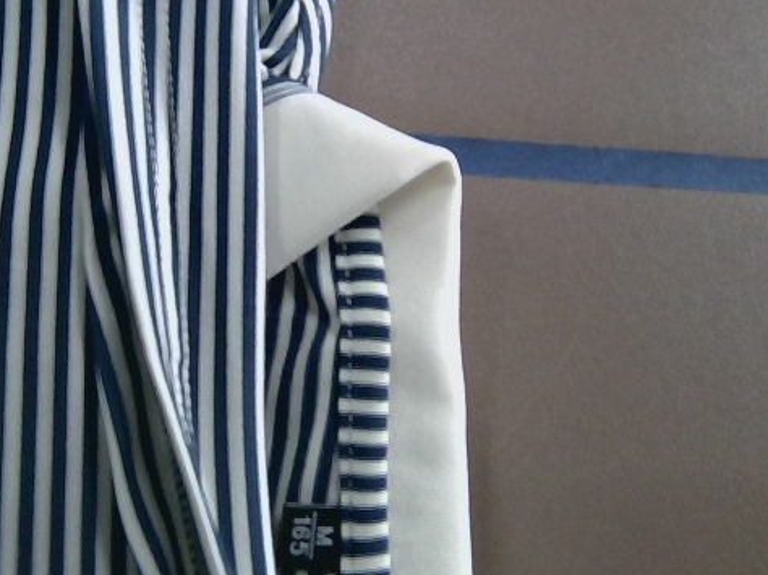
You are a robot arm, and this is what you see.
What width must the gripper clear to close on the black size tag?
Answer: I'd say 0.5 inches.
